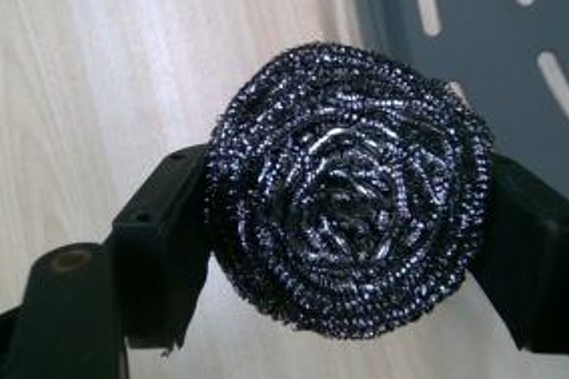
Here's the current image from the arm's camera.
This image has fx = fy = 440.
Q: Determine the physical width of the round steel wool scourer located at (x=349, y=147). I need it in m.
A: 0.047 m
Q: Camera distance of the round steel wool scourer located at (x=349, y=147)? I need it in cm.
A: 6.6 cm
